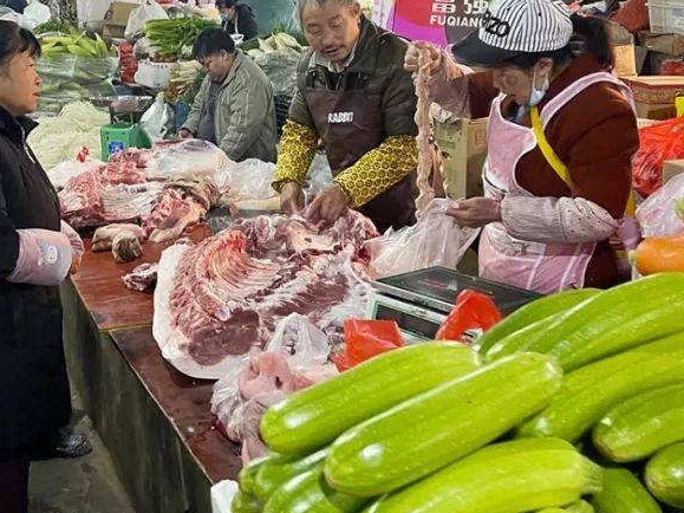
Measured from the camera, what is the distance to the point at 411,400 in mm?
1328

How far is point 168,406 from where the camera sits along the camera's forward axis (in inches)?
102

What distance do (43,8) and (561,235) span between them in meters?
8.66

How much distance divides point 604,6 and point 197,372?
749 cm

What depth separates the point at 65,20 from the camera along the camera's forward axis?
10081mm

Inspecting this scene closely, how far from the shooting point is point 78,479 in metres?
3.97

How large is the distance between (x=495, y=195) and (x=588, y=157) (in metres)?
0.45

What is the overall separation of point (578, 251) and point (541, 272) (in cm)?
13

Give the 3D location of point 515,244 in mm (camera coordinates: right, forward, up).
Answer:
(558, 2949, 44)

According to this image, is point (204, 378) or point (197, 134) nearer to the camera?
point (204, 378)

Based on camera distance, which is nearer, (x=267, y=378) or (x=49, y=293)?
(x=267, y=378)

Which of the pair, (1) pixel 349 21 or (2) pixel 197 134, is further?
(2) pixel 197 134

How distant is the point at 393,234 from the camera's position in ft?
11.7

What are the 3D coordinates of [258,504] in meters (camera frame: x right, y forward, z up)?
(-0.14, 1.46, -0.40)

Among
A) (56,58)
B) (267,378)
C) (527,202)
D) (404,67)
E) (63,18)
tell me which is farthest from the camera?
(63,18)

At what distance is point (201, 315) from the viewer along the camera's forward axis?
2978mm

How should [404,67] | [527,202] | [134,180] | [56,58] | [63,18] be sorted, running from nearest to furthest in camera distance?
[527,202], [404,67], [134,180], [56,58], [63,18]

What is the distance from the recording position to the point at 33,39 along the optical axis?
2.68m

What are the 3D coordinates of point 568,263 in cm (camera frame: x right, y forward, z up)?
(71, 288, -2)

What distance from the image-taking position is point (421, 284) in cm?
237

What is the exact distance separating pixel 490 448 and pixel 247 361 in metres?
1.33

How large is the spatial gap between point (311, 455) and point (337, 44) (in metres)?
2.65

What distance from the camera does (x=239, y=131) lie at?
5273 mm
